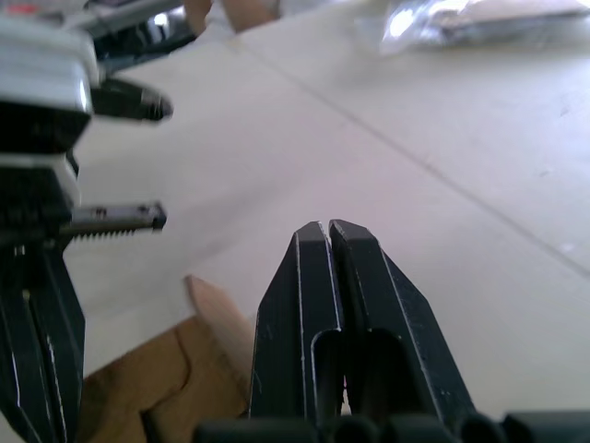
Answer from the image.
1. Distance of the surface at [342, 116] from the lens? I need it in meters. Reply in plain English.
The surface at [342, 116] is at a depth of 0.342 m.
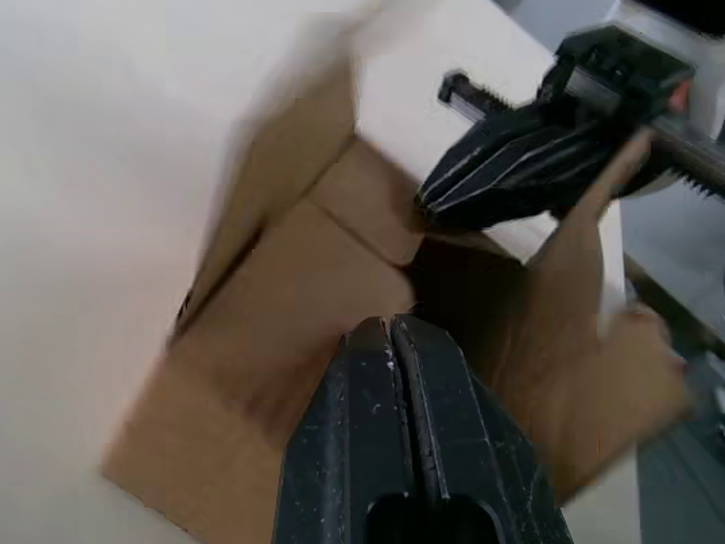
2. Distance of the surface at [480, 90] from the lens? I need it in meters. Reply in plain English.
The surface at [480, 90] is at a depth of 0.209 m.
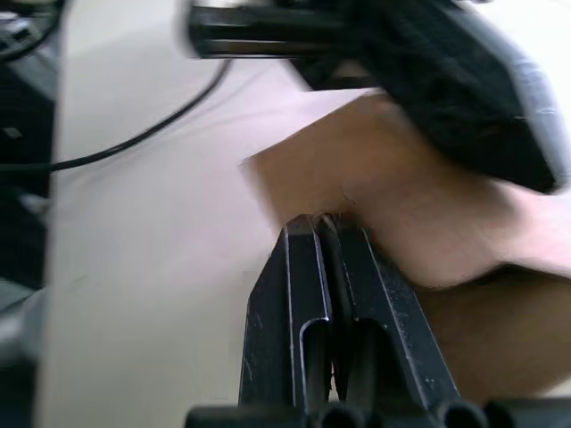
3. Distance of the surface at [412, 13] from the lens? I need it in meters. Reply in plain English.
The surface at [412, 13] is at a depth of 0.090 m.
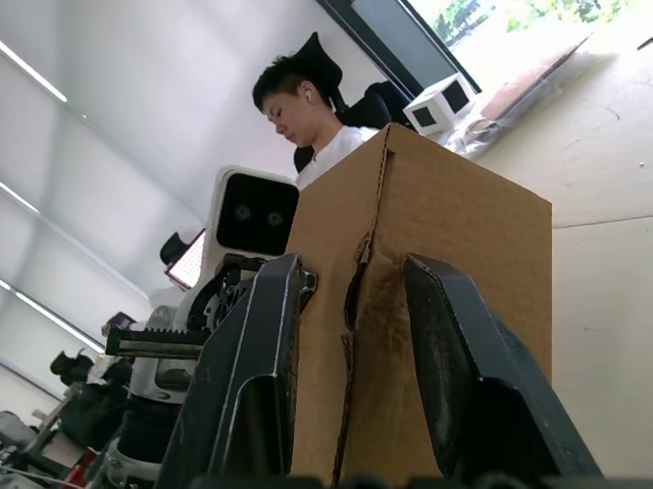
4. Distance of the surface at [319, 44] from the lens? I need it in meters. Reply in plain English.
The surface at [319, 44] is at a depth of 1.088 m.
